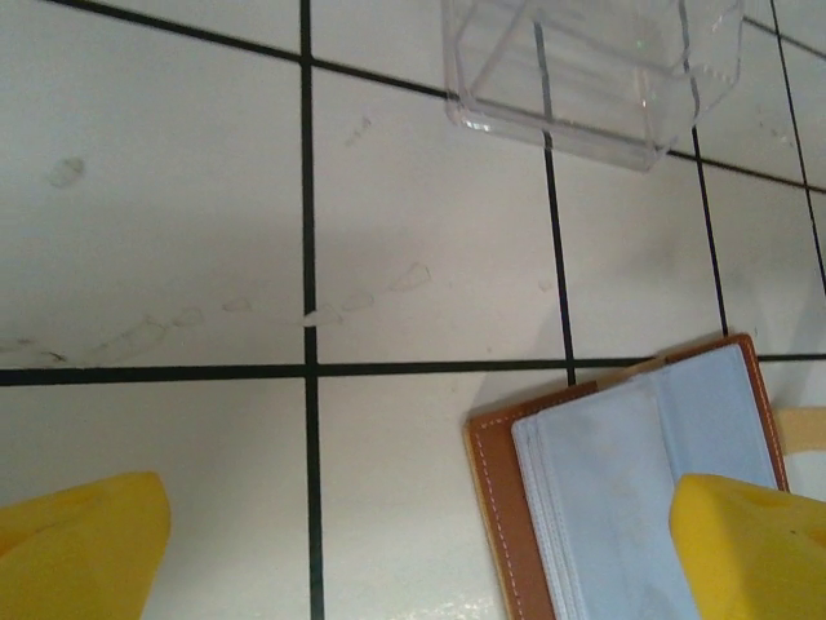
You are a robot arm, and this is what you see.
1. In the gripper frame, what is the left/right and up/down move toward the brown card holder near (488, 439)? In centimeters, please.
2.4 centimeters to the right and 3.9 centimeters down
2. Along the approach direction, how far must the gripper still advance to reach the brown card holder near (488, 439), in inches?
2.4 inches
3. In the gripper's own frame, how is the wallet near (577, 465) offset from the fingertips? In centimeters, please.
5.4 centimeters to the right, 4.8 centimeters down and 6.1 centimeters forward
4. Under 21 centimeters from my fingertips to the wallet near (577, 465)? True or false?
true
